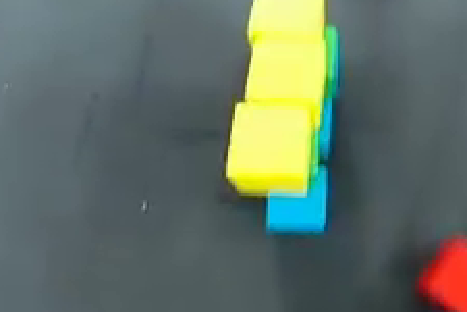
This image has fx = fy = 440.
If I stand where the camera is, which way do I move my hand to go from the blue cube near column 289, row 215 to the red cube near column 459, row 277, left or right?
right
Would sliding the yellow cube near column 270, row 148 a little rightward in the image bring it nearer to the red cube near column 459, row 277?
yes
